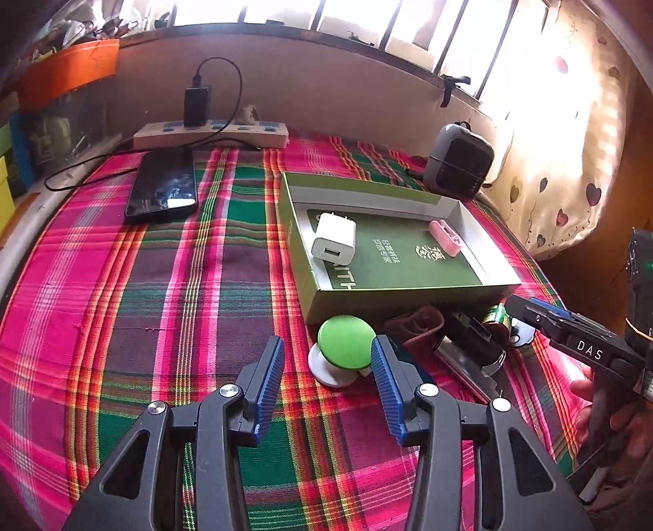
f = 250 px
**Question:** I'd like to know the distance between the small red-capped bottle at 496,322 and the point at 236,82. Report lengths in cm. A rough figure will do. Number only.
**Answer:** 53

**Question:** Which is at a greater distance from the camera, the small red-capped bottle at 496,322 or the black phone at 163,188?
**Answer:** black phone

**Question:** Depth check: is the point at 236,82 in front of the brown clip at 416,326 from the camera's point of view?
**Answer:** No.

**Question:** How far back from the lens is the point at 225,225 (cm)? A rough figure will do. Number only.
**Answer:** 20

**Question:** Determine the distance from the power strip at 242,137 to the black phone at 163,188. Report lengths in cm. A rough figure will do. Number only.
**Answer:** 17

**Question:** Does the power strip at 242,137 or the green disc at 346,342 sit farther from the camera?
**Answer:** power strip

**Question:** How far is the brown clip at 416,326 from the pink clip at 445,237 (cm)? A rough figure will do. Number only.
**Answer:** 14

